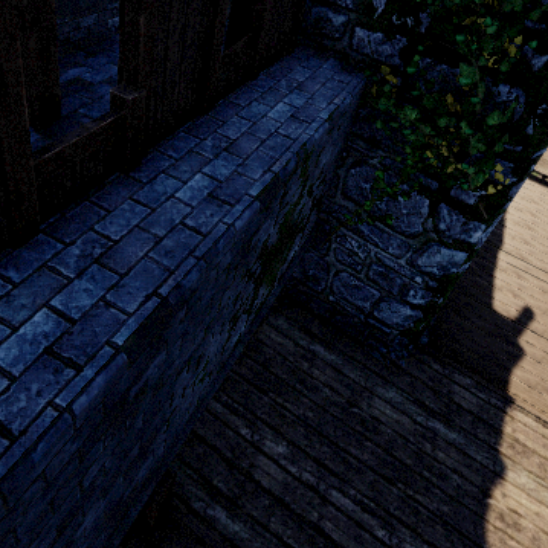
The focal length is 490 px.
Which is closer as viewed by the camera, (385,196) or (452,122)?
(452,122)

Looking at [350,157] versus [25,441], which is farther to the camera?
[350,157]

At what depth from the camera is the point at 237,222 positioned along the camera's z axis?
333 cm

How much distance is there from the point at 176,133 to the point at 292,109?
1273 mm

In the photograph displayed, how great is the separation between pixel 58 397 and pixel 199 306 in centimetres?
120

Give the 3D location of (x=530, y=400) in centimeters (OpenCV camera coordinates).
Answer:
(398, 188, 810)

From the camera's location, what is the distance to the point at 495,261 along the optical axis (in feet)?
33.6

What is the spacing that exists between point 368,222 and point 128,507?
4.38 meters

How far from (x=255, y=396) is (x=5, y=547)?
4.78m

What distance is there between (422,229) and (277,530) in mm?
3925

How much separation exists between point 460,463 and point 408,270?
2.57m

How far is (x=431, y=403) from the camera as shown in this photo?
24.7 ft

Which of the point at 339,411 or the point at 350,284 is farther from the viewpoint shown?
the point at 350,284

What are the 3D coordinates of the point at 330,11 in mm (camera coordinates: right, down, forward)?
(666, -3077, 5290)

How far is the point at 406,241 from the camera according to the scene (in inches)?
264

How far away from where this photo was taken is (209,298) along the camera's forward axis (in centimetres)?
351

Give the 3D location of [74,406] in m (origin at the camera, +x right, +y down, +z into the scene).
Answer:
(-0.90, 0.57, 2.30)

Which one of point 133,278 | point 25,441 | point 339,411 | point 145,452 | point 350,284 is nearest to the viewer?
point 25,441

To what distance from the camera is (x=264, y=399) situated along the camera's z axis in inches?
275

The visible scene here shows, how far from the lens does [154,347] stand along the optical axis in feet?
9.47

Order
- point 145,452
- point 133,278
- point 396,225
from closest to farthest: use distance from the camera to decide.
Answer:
point 133,278
point 145,452
point 396,225

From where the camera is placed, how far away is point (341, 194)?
6.77 metres

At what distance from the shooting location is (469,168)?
217 inches
